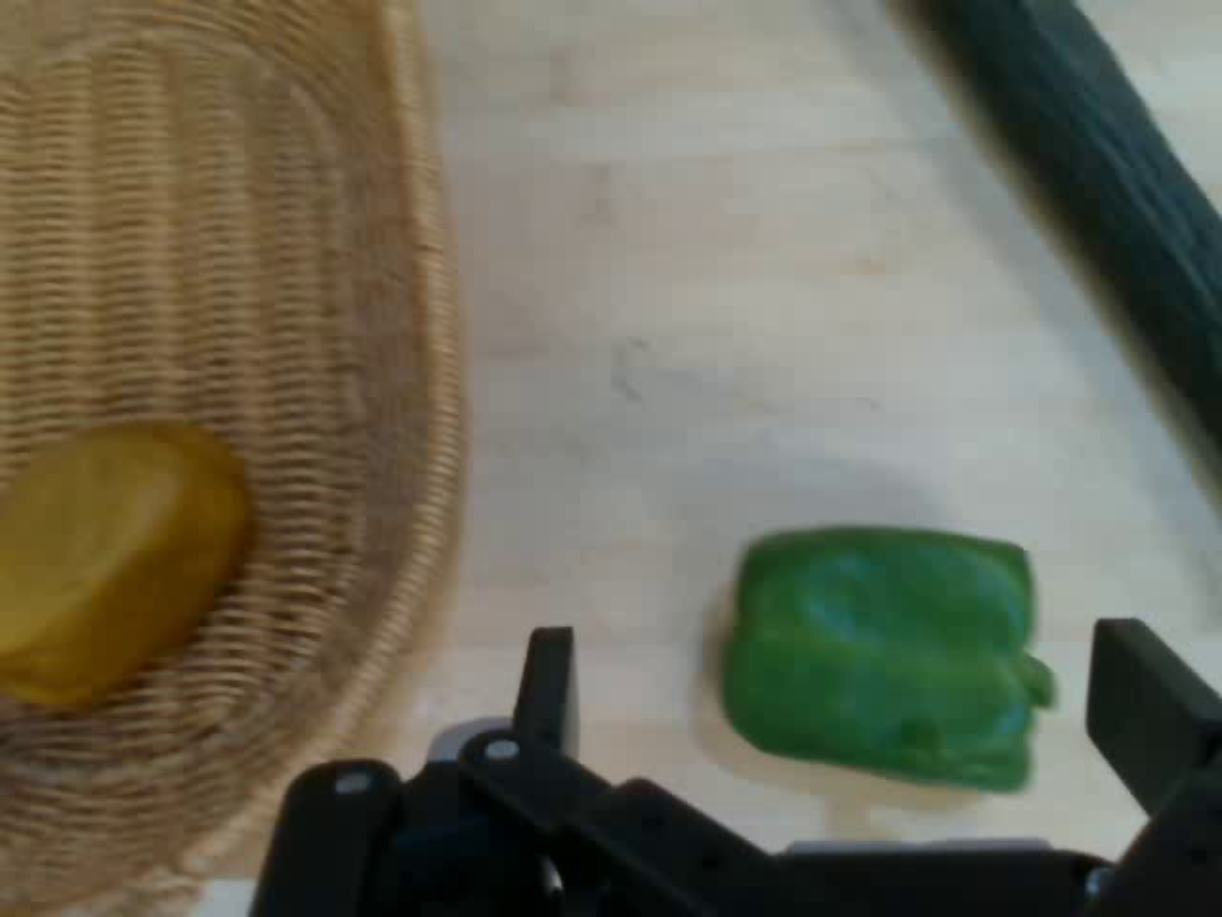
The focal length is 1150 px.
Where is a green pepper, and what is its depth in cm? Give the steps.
Pixel: (886, 658)
Edge pixels: (732, 624), (1052, 677)
Span in the image = √((1052 - 732)² + (677 - 624)²) = 324 px
Actual span ≈ 8.4 cm
Depth = focal length · actual span / span in the image = 1150 · 8.4 / 324 = 29.8 cm
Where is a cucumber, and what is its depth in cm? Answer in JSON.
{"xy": [1108, 174], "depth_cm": 35.1}
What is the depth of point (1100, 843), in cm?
30.9
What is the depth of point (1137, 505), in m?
0.337
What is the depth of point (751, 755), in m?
0.328
